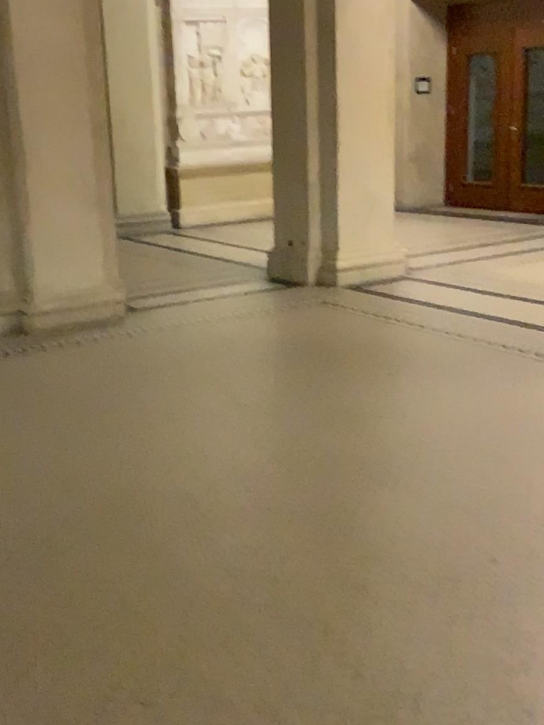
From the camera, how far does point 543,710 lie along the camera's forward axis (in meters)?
2.50

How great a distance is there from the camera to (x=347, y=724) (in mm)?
2458

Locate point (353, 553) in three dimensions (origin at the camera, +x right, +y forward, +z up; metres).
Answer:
(0.27, 3.37, -0.64)

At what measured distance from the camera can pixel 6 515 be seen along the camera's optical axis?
12.3 ft

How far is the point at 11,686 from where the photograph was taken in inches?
104

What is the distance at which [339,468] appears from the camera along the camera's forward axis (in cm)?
416

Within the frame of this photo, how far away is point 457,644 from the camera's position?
110 inches

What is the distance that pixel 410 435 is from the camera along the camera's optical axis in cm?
454

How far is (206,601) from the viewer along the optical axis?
3059mm

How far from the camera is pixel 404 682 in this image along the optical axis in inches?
103

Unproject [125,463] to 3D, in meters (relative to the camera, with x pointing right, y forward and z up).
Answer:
(-0.62, 4.25, -0.43)
